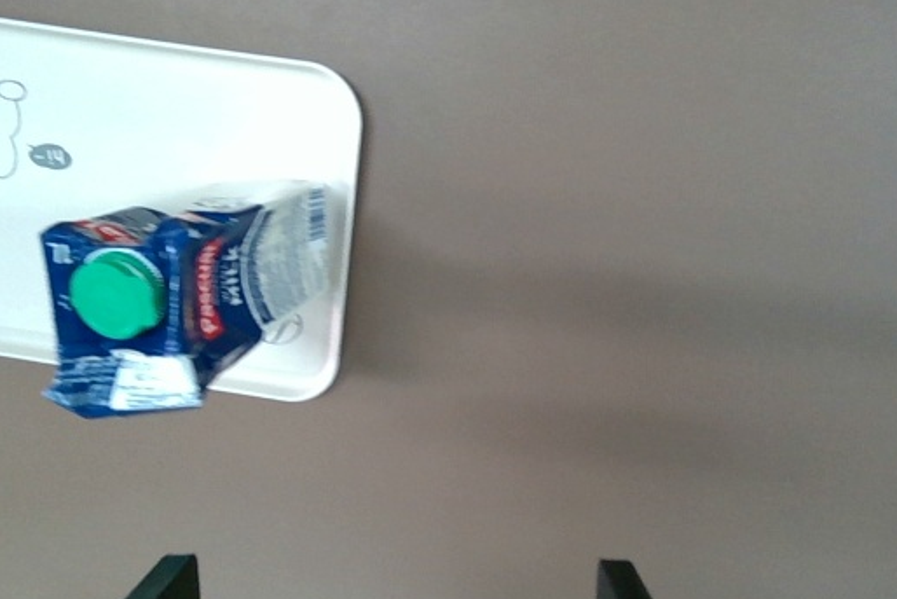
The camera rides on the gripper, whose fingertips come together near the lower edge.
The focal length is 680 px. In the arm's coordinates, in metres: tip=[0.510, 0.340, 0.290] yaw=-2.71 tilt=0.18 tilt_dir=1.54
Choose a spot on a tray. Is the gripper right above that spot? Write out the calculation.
Tray: pixel (28, 126)
Spot straight below the gripper: (463, 298)
Offset right in the picture ≈ -0.281 m
Offset up in the picture ≈ 0.115 m
Picture right, in the arm's axes = (cos(yaw), sin(yaw)) = (cos(-2.71), sin(-2.71)) = (-0.908, -0.418)
Picture up, in the arm's axes = (-sin(yaw), cos(yaw)) = (0.418, -0.908)
Move = offset right · picture right + offset up · picture up = -0.281 · (-0.908, -0.418) + 0.115 · (0.418, -0.908) = (0.303, 0.013) m
New position = tip + move = (0.510, 0.340) + (0.303, 0.013) = (0.813, 0.353) m
Distance to move = √(0.303² + 0.013²) = 0.303 m
Lined up (within 0.02 m)? 0.303 ≥ 0.02, so no
